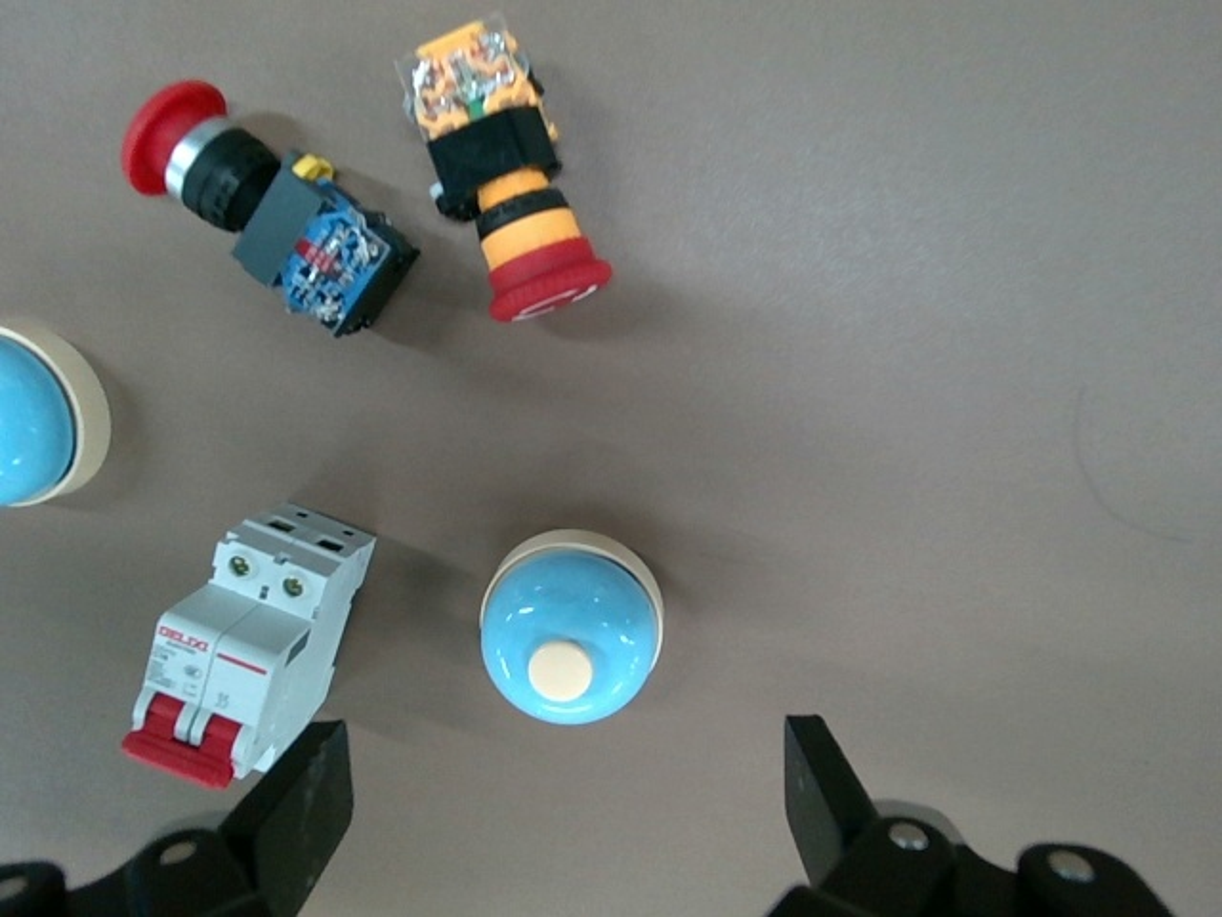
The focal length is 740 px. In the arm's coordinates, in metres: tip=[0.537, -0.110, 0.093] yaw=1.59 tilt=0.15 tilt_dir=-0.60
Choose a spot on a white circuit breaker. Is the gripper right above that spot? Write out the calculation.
White circuit breaker: pixel (239, 669)
Where the gripper would land: (596, 605)
Offset right in the picture: about -0.098 m
Offset up in the picture: about -0.009 m
Picture right, in the arm's axes = (cos(yaw), sin(yaw)) = (cos(1.59), sin(1.59)) = (-0.019, 1.000)
Picture up, in the arm's axes = (-sin(yaw), cos(yaw)) = (-1.000, -0.019)
Move = offset right * picture right + offset up * picture up = -0.098 * (-0.019, 1.000) + (-0.009) * (-1.000, -0.019) = (0.011, -0.098) m
Target = tip + move = (0.537, -0.110) + (0.011, -0.098) = (0.548, -0.208) m
Distance to move = sqrt(0.011^2 + (-0.098)^2) = 0.099 m
Lined up (within 0.02 m)? 0.099 >= 0.02, so no
